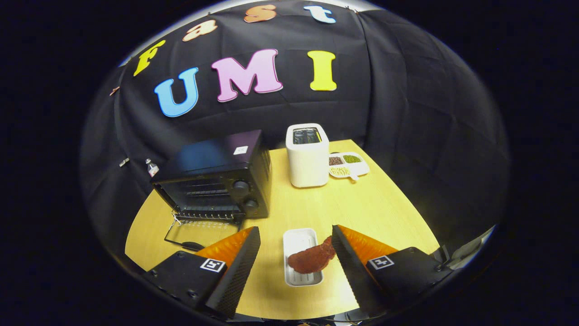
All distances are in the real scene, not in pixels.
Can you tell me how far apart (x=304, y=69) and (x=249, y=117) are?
443 millimetres

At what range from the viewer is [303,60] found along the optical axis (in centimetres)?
60.1

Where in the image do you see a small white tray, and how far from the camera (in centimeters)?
[296, 242], 29.7 centimeters

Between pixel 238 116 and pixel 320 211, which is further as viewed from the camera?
pixel 238 116

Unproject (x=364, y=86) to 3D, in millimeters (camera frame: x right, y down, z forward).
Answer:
(468, -622, 748)

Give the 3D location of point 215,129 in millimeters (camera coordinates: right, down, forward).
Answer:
(-459, -268, 755)

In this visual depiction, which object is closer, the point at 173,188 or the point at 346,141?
the point at 173,188

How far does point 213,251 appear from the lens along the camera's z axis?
83 millimetres

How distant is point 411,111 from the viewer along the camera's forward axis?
0.62m

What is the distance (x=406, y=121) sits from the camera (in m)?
0.68

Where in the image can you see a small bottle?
[152,168]

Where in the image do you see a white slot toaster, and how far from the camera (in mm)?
[308, 155], 408 mm

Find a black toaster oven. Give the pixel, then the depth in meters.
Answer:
(217, 176), 0.288 meters

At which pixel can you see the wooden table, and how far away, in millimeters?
[370, 213], 348 millimeters

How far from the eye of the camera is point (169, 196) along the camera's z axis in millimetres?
334

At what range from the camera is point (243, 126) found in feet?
2.58

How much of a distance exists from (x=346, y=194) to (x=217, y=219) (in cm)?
40.3

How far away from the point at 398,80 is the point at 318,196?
943 mm

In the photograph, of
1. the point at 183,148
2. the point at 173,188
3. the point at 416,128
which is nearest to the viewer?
the point at 173,188

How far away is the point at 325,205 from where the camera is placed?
0.40 meters

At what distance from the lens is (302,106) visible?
2.563 feet

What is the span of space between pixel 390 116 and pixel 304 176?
2.649ft
